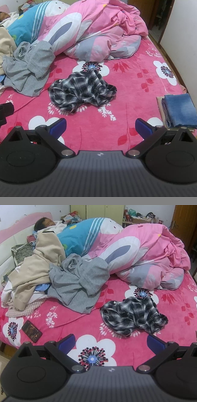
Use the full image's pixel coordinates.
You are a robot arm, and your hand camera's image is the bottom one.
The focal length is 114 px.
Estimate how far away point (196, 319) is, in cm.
67.5
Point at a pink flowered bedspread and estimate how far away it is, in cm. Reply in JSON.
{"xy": [178, 309], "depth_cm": 72.0}
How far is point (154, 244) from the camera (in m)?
0.719
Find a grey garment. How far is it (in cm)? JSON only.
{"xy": [78, 280], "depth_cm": 68.3}
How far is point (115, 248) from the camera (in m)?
0.696
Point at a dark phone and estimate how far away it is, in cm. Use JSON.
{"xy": [31, 331], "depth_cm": 53.7}
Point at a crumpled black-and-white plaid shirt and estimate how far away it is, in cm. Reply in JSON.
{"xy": [134, 315], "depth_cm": 58.0}
